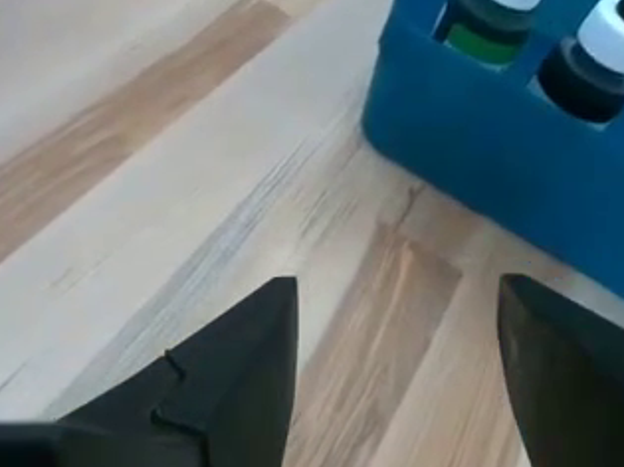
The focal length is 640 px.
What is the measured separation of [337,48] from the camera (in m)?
0.319

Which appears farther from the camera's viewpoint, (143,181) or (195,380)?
(143,181)

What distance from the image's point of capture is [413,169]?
278mm

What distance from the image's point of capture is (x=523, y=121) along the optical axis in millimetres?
231

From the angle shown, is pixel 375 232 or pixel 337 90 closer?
pixel 375 232

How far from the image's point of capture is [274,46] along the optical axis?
0.306 metres

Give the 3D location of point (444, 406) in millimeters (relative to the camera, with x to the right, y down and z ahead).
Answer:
(46, 59, 222)

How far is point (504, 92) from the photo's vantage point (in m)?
0.226

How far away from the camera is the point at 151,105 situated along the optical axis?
0.265 meters

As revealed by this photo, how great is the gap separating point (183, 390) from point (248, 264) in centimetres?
16.6

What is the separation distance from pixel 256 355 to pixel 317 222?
0.177 meters

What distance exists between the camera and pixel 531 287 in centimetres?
9.9

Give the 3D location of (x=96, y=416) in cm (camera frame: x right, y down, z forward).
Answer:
(-2.1, 1.8, 6.4)

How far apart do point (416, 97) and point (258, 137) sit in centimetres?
6.9

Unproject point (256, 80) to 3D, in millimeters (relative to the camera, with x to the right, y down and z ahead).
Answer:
(-25, -70, 290)

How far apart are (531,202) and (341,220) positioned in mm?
78

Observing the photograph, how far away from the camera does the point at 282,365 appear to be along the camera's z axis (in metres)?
0.091

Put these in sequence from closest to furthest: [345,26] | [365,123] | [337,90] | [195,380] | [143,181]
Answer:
[195,380] → [143,181] → [365,123] → [337,90] → [345,26]

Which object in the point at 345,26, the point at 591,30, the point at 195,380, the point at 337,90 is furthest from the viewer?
the point at 345,26

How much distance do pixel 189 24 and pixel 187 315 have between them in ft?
0.494

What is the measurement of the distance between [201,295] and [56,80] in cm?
11.1

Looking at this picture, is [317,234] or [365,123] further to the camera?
[365,123]

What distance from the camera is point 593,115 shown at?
22.9cm
